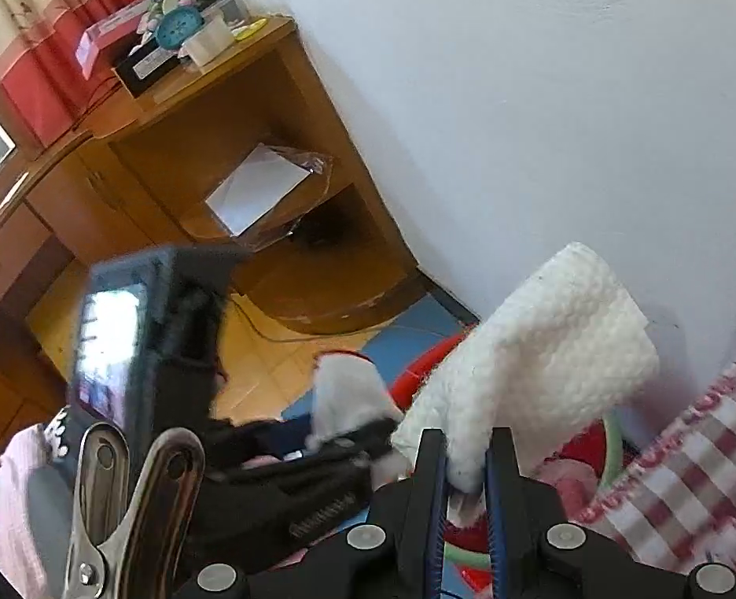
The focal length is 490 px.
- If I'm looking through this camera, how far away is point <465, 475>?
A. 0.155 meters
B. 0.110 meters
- B
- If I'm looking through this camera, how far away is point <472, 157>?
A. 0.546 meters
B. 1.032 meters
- A
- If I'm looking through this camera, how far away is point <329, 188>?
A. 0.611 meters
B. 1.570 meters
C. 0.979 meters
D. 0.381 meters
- C
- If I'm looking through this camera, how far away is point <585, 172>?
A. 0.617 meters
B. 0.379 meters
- B
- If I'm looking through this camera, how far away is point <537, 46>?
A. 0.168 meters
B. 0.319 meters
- B
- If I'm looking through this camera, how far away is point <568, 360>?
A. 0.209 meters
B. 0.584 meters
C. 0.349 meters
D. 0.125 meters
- D
